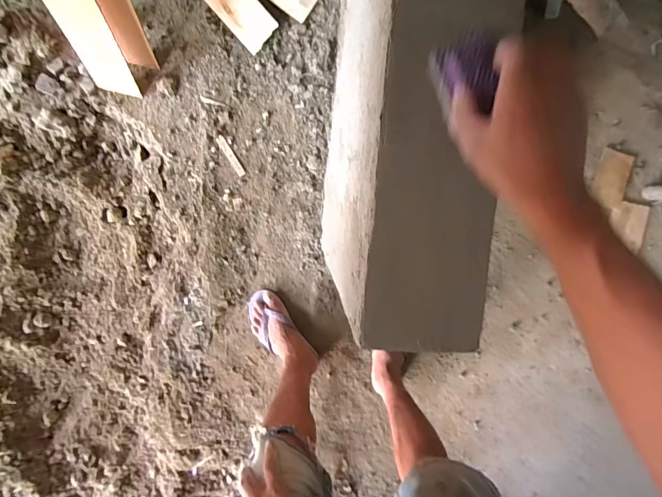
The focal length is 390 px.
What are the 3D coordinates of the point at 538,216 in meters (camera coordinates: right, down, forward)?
(0.155, -0.024, 0.287)

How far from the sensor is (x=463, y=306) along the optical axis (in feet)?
1.307

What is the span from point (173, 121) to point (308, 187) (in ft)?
1.307

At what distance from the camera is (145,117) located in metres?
1.007

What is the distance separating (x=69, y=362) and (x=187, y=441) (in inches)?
16.64

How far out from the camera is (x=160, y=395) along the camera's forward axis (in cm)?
111.8

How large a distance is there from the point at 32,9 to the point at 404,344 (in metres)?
1.186

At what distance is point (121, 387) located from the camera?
1.162m

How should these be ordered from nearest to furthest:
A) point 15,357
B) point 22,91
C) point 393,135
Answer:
point 393,135 < point 22,91 < point 15,357

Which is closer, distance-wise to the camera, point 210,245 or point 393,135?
point 393,135

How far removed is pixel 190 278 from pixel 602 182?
1.207 meters

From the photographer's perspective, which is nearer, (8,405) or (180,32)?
(180,32)

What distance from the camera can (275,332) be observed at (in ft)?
3.373

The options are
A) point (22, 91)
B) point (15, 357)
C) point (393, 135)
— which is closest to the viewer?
point (393, 135)

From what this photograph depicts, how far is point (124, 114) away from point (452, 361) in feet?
3.772

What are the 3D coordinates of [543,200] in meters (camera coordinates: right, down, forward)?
(0.156, -0.036, 0.283)

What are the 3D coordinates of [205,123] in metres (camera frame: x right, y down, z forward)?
(-0.331, -0.330, 1.008)

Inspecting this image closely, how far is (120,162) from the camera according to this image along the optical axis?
1.107 metres

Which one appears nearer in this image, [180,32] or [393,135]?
[393,135]

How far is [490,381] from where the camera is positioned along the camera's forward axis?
1.187 meters

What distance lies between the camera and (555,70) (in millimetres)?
284

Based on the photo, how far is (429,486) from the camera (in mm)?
664

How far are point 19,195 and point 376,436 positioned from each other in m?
1.199
